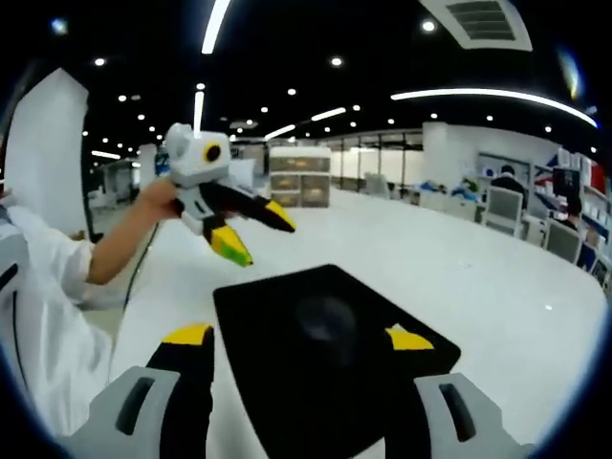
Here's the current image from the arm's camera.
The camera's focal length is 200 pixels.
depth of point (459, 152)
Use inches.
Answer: Approximately 130.3 inches.
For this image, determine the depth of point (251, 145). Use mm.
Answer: Approximately 5735 millimeters.
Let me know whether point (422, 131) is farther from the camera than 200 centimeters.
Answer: Yes.
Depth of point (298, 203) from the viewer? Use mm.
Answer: Approximately 761 millimeters.
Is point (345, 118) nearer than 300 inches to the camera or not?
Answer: Yes.
